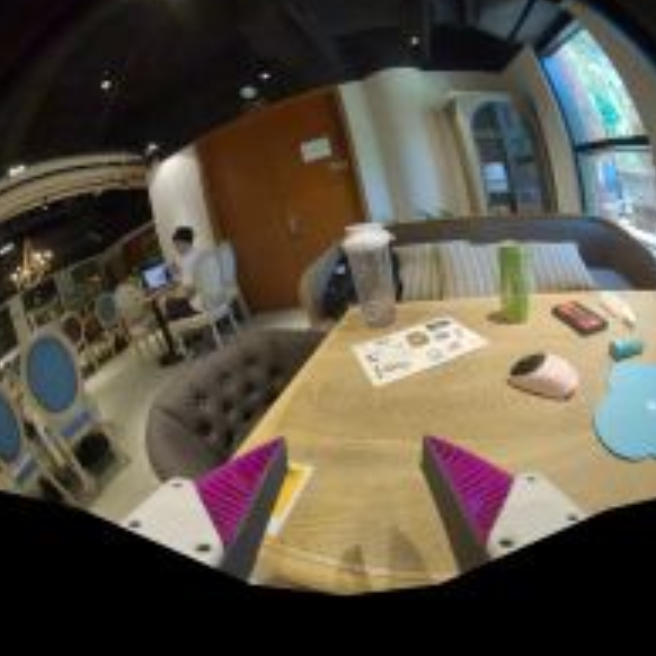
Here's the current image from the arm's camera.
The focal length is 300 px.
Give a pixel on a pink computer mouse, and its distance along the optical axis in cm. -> (546, 377), 29.8 centimeters
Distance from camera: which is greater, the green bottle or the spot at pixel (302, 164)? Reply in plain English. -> The spot at pixel (302, 164), I'd say.
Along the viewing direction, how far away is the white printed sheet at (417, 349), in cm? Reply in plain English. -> The white printed sheet at (417, 349) sits about 50.3 centimeters away.
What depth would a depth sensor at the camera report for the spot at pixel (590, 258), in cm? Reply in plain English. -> Its depth is about 105.6 centimeters.
